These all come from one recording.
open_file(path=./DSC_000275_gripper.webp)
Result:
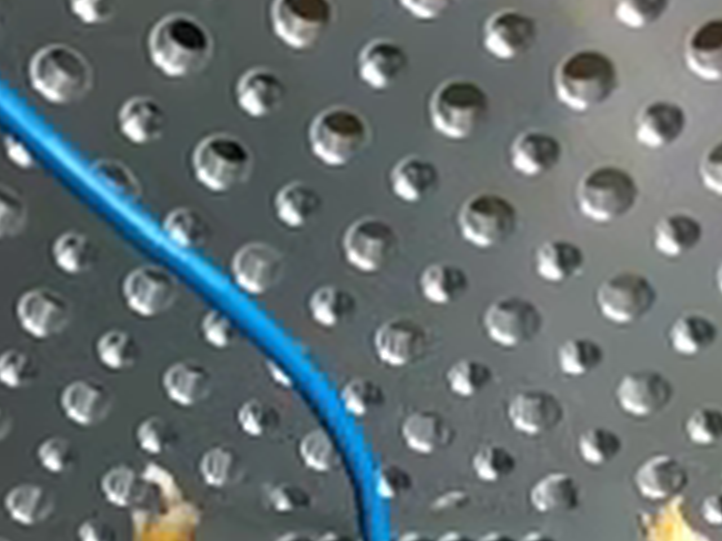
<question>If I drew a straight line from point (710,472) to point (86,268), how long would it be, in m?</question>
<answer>0.120</answer>
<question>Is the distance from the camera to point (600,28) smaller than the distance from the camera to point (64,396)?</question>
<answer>Yes.</answer>
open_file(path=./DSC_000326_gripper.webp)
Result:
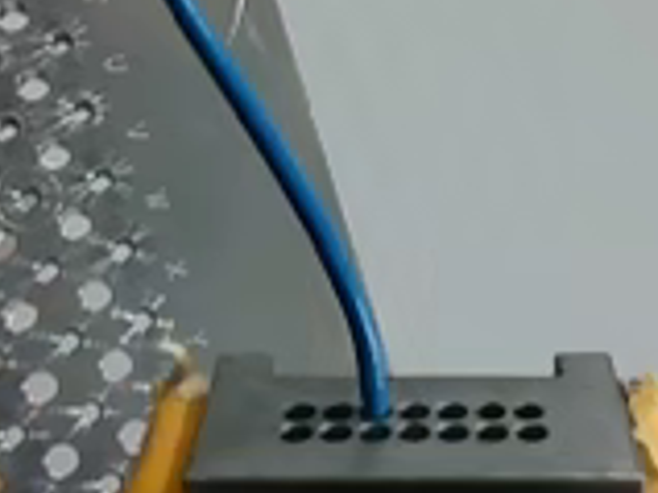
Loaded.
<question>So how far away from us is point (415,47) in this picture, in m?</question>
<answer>0.379</answer>
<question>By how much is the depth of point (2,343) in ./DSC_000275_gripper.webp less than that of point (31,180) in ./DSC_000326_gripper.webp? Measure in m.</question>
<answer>0.099</answer>
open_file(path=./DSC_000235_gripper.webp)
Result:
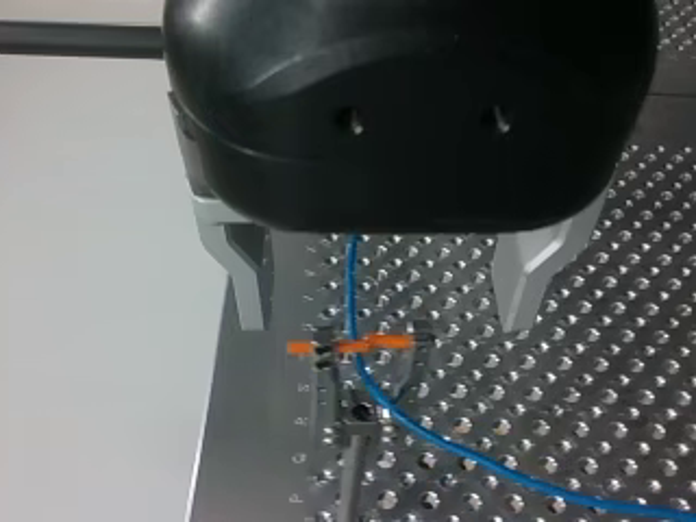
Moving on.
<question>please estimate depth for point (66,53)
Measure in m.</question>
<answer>0.620</answer>
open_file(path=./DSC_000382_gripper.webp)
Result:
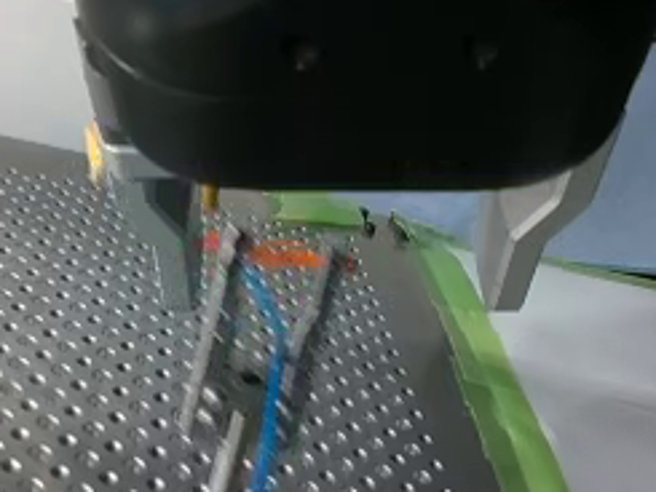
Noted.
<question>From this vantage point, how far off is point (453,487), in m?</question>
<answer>0.404</answer>
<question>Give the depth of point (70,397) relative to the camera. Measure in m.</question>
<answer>0.382</answer>
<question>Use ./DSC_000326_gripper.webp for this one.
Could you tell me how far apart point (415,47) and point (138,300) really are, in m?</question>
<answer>0.115</answer>
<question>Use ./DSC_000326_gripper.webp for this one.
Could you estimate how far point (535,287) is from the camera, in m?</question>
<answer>0.378</answer>
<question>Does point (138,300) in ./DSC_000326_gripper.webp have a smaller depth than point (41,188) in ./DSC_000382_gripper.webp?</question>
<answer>Yes.</answer>
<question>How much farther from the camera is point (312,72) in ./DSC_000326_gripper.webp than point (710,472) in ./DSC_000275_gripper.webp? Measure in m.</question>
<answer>0.123</answer>
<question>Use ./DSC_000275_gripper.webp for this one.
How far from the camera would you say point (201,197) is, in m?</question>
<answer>0.226</answer>
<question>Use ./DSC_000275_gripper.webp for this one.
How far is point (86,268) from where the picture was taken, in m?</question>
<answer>0.234</answer>
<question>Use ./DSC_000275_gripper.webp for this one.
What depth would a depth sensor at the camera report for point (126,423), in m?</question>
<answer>0.249</answer>
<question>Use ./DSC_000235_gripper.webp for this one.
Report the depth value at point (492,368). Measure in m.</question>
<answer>0.362</answer>
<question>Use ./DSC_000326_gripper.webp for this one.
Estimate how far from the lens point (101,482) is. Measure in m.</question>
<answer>0.332</answer>
